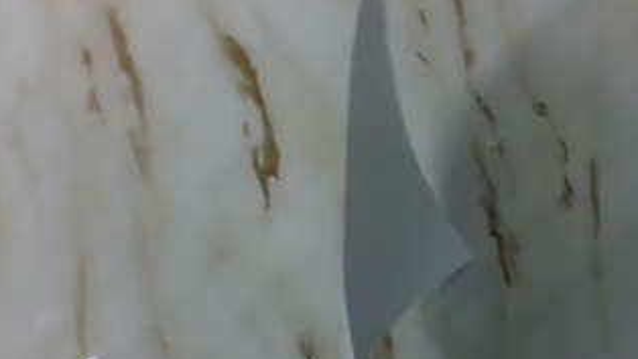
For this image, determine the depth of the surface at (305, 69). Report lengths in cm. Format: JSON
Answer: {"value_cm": 56.1}
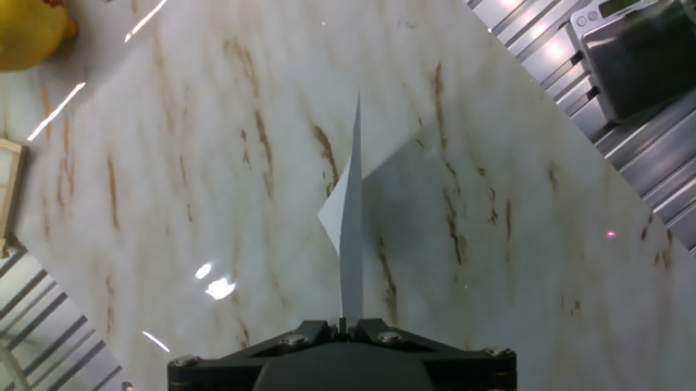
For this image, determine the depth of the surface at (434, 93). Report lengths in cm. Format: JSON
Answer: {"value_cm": 55.2}
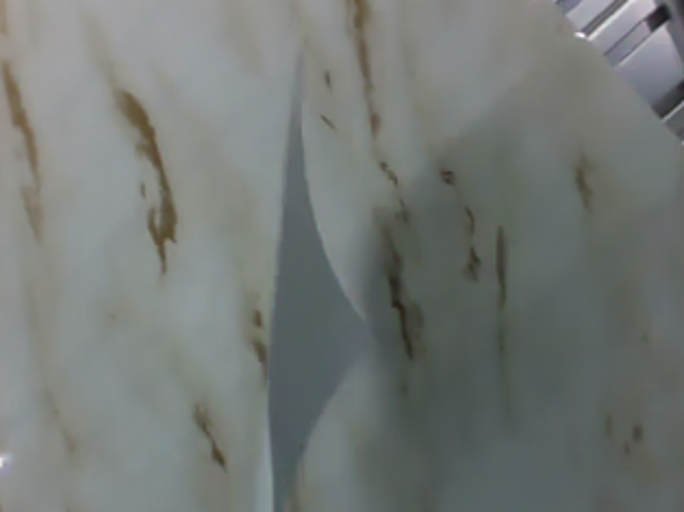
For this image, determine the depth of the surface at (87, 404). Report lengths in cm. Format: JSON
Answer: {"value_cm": 59.1}
